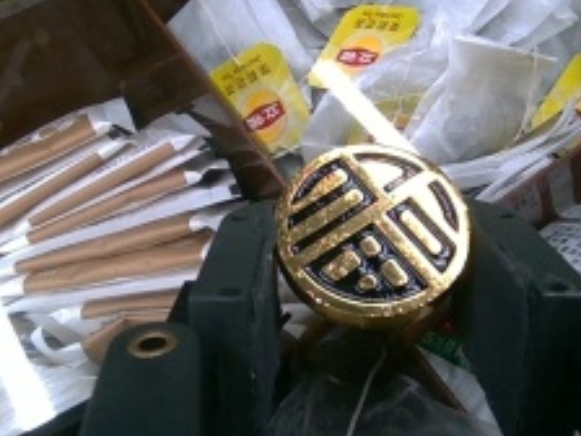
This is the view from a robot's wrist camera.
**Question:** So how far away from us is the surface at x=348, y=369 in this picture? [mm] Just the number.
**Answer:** 114

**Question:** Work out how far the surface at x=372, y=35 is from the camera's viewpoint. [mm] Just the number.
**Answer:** 159

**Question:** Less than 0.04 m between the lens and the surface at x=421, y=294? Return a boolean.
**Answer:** False

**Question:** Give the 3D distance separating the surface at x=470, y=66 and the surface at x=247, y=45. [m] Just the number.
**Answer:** 0.066

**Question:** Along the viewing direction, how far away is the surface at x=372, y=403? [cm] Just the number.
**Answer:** 10.7

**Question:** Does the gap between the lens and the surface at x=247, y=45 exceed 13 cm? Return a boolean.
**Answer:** True

